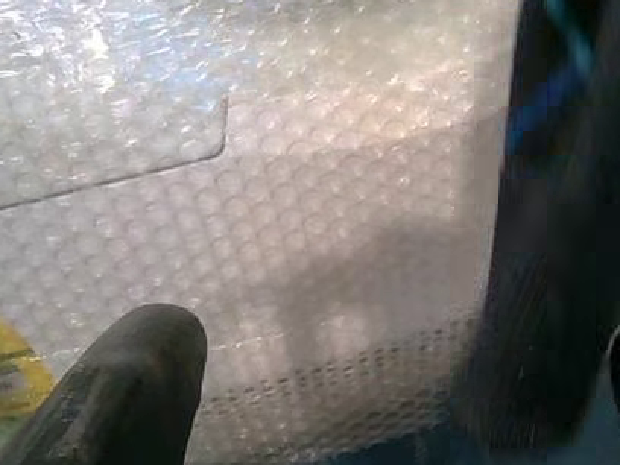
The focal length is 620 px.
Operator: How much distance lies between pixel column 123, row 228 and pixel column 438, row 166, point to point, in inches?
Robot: 4 inches
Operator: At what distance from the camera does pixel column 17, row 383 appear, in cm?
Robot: 24 centimeters
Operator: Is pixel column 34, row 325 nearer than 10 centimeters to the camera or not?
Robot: No
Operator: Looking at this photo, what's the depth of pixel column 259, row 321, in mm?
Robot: 247 millimeters
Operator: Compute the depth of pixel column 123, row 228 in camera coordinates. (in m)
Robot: 0.22 meters
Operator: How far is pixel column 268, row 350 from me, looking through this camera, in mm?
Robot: 255 millimeters
